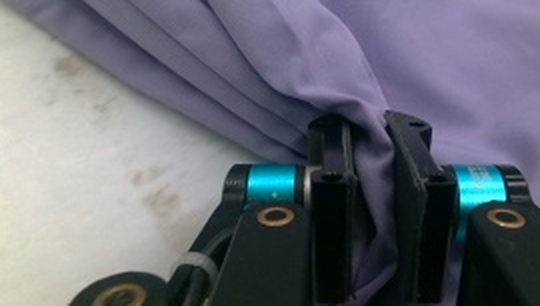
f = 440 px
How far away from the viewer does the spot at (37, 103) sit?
13 centimetres.
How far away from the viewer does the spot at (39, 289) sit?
10 centimetres.
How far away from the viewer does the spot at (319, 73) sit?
10 centimetres.
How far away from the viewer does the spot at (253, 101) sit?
10 centimetres.
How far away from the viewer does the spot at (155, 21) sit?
11 centimetres.
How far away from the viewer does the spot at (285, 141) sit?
10 centimetres.
